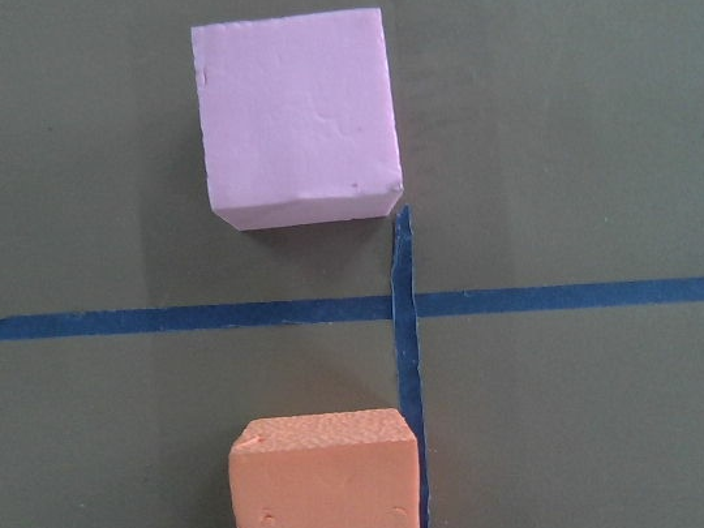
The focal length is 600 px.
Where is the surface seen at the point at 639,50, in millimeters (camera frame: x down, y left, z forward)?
(-92, -123, 260)

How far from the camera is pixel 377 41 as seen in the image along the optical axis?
0.640ft

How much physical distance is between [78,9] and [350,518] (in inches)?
8.95

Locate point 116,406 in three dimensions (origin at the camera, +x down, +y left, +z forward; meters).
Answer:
(0.057, 0.095, 0.243)

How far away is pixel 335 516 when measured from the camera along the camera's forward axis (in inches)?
7.32

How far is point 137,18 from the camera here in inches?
9.90

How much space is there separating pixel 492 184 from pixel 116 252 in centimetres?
15.8

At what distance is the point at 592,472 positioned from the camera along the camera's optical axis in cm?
25.0

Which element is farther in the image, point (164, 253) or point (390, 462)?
point (164, 253)

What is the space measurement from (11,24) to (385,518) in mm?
244

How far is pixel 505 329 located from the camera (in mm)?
251

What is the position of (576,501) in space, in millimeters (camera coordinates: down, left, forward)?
(96, -90, 249)

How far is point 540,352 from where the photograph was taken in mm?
251

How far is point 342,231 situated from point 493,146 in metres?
0.073

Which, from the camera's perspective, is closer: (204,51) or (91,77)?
(204,51)

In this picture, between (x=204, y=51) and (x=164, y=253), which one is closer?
(x=204, y=51)

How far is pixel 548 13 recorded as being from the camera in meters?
0.259

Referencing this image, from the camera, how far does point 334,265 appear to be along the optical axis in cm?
25.0

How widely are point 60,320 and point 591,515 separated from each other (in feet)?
0.750

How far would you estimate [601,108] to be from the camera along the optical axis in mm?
258

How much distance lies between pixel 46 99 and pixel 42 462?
5.84 inches
